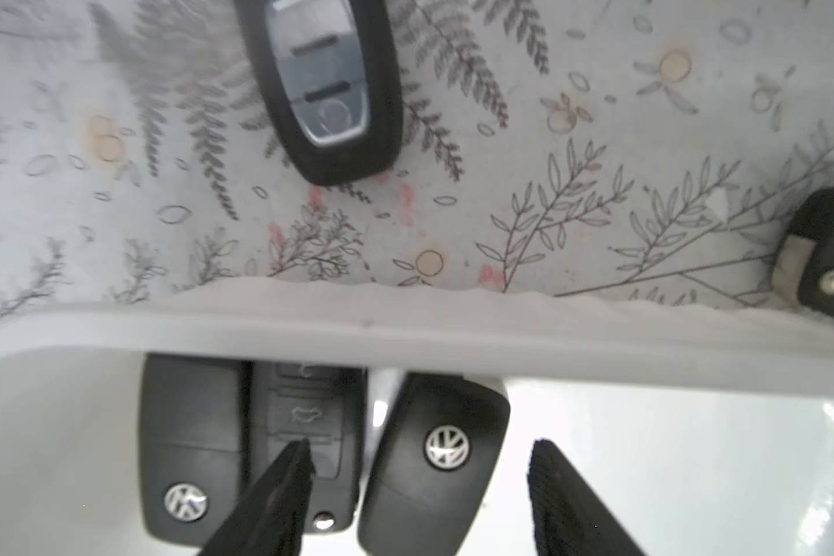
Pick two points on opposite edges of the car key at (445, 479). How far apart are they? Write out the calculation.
Real span ≈ 3.3 cm
Opposite edges: (375, 458), (486, 492)
Span in the image = √((486 - 375)² + (492 - 458)²) = 116 px
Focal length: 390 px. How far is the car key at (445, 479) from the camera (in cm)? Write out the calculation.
Distance from the camera = focal length × real span / span in the image = 390 × 3.3 / 116 = 11.1 cm
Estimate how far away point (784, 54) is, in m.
0.109
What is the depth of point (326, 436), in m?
0.112
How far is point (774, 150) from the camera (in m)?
0.113
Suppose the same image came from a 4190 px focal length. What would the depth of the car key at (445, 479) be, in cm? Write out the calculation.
Distance from the camera = focal length × real span / span in the image = 4190 × 3.3 / 116 = 119.2 cm
